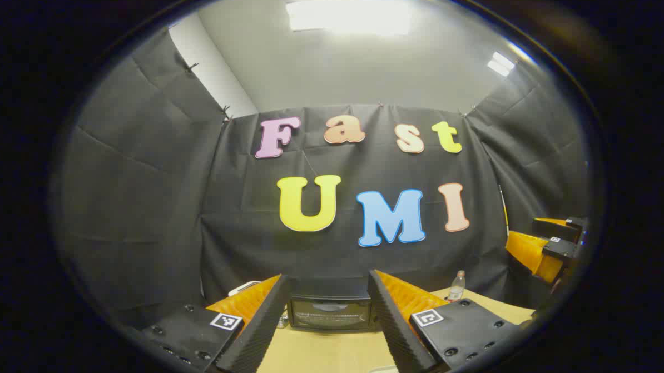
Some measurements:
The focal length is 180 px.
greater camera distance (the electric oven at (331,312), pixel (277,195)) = Pixel (277,195).
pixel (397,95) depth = 2.150 meters.
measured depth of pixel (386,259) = 0.794 meters.
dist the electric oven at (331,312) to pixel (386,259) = 0.431 meters.
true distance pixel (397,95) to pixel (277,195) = 2.337 meters.
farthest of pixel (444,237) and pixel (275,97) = Pixel (275,97).
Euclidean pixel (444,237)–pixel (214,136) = 1.689 meters.
